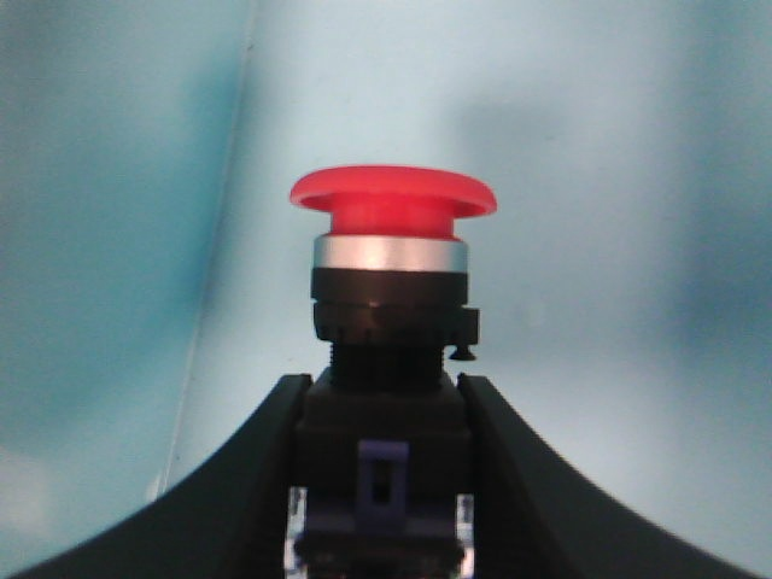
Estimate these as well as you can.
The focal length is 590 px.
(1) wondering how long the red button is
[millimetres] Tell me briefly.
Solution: Maybe 41 millimeters.
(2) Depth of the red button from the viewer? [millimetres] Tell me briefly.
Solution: Estimated at 111 millimeters.
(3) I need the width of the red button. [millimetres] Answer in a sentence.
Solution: That'd be about 13 millimeters.
